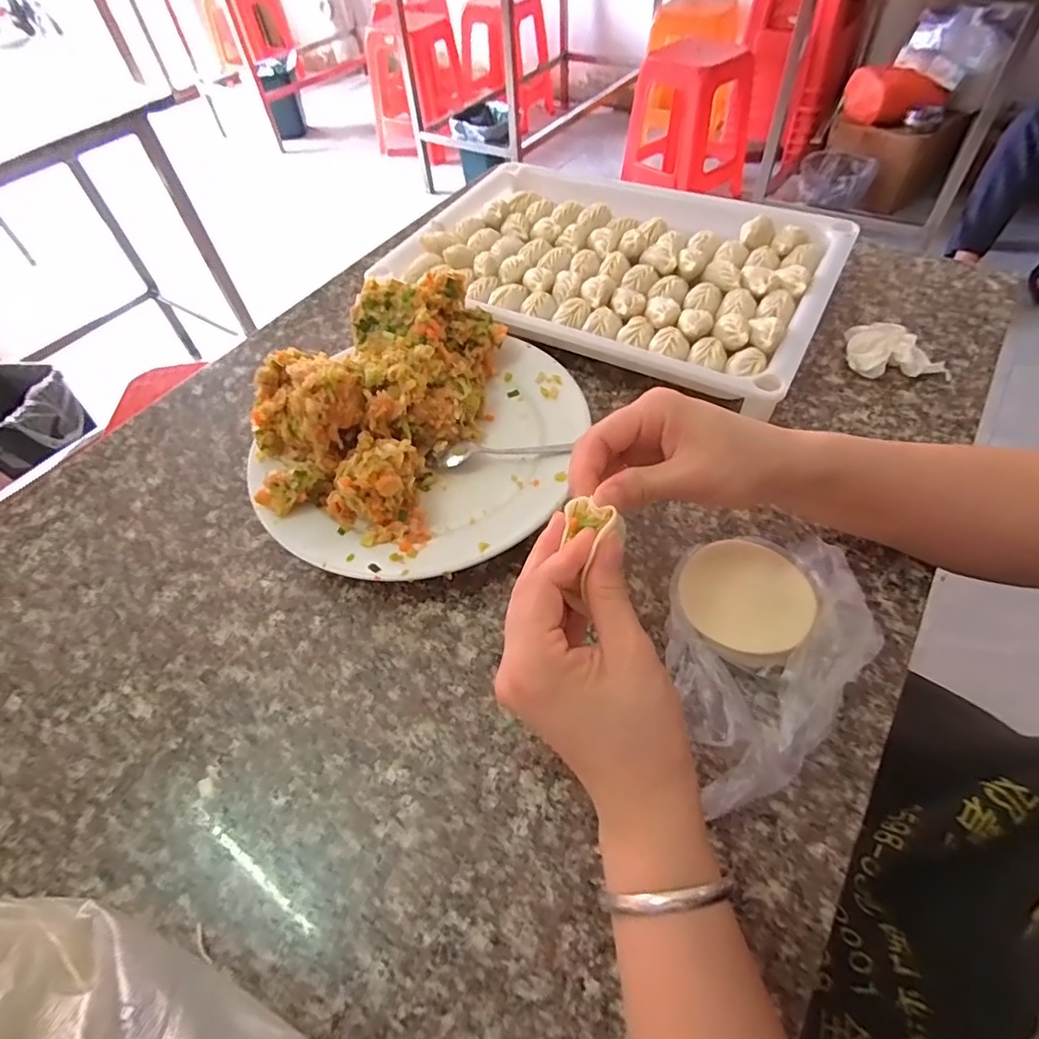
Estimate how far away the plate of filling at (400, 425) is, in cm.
40.2
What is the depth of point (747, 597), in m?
0.321
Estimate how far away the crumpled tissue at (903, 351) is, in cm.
45.6
